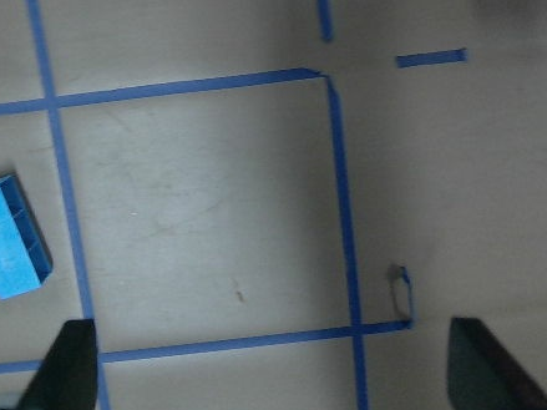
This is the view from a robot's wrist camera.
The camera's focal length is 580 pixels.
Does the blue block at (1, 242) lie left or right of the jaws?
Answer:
left
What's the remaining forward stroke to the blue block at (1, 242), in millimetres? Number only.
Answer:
311
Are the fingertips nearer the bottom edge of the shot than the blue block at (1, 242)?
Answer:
yes
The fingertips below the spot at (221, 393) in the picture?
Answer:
no
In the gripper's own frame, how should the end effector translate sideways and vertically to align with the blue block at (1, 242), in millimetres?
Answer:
left 205 / down 79
